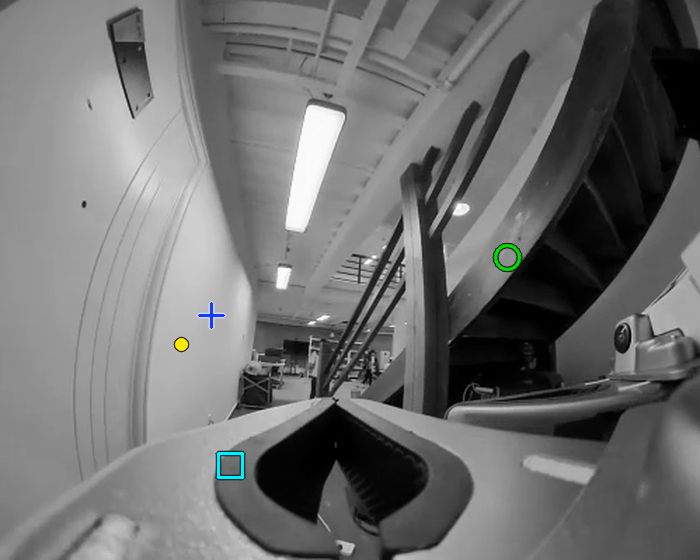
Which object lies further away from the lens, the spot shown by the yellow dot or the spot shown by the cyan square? the spot shown by the yellow dot
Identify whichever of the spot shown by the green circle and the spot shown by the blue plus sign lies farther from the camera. the spot shown by the blue plus sign
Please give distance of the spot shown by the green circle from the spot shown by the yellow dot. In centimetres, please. roughly 164.0 centimeters
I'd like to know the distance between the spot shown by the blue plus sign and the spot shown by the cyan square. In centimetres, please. roughly 181.5 centimeters
